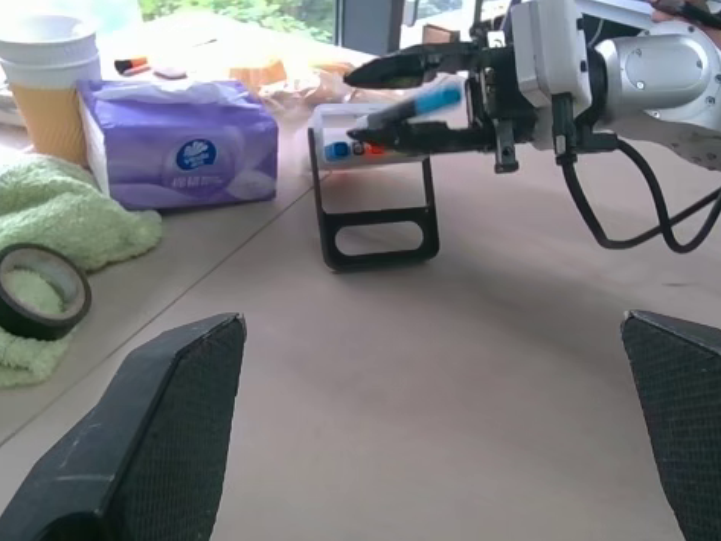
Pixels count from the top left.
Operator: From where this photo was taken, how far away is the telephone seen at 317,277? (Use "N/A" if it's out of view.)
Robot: N/A
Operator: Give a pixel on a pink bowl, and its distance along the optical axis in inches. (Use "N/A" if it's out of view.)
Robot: N/A
